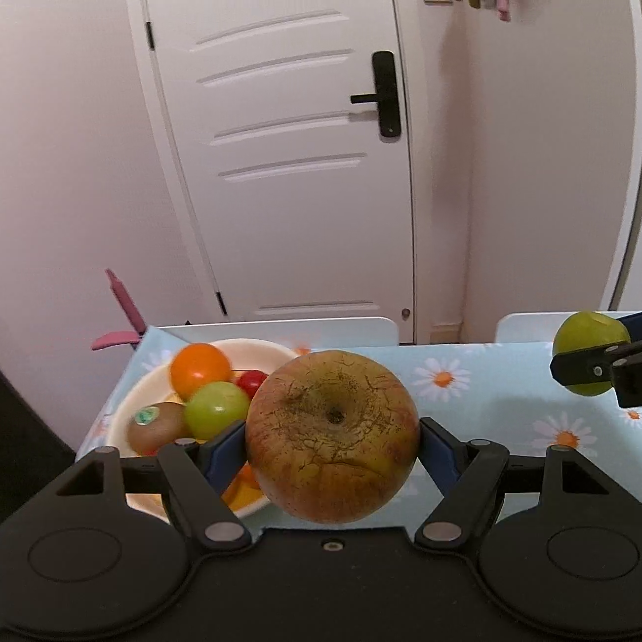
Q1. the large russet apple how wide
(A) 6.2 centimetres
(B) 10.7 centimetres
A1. (A) 6.2 centimetres

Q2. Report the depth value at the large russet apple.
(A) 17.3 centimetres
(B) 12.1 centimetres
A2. (B) 12.1 centimetres

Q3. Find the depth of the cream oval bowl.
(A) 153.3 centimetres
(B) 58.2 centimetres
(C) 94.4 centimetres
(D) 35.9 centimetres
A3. (D) 35.9 centimetres

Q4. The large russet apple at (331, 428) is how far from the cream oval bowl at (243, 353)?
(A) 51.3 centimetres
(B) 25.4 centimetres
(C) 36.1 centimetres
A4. (B) 25.4 centimetres

